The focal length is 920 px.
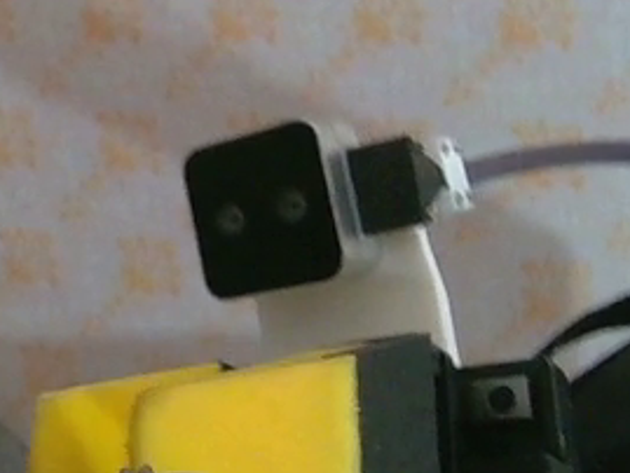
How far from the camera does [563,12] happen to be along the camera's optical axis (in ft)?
2.007

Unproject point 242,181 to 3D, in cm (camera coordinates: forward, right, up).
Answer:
(23.7, -1.9, 1.4)

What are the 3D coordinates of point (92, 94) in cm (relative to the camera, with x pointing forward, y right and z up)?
(64.4, -15.9, 10.2)

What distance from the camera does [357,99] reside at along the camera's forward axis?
0.635 m

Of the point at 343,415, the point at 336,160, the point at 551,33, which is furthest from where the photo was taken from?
the point at 551,33

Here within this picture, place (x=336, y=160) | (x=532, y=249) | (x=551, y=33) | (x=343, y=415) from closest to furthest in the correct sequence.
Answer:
(x=343, y=415) → (x=336, y=160) → (x=551, y=33) → (x=532, y=249)

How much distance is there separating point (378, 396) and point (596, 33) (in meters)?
0.505

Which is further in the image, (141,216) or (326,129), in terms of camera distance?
(141,216)

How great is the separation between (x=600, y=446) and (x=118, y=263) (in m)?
0.476

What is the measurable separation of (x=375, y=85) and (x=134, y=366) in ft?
0.913

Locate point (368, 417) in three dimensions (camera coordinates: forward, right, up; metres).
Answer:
(0.156, 0.008, -0.029)

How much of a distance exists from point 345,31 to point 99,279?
0.256 meters

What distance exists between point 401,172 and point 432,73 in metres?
0.409

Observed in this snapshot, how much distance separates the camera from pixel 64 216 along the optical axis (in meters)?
0.672

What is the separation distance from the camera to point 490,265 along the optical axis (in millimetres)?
662

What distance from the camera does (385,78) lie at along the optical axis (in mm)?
630

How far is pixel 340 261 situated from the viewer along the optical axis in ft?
0.745

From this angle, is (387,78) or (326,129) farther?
(387,78)

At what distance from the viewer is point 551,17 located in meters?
0.613

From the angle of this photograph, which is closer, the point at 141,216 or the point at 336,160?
the point at 336,160

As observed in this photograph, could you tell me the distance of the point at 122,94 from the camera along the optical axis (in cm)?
64.3

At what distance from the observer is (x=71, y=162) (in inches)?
25.97

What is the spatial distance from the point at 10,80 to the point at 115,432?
535 millimetres
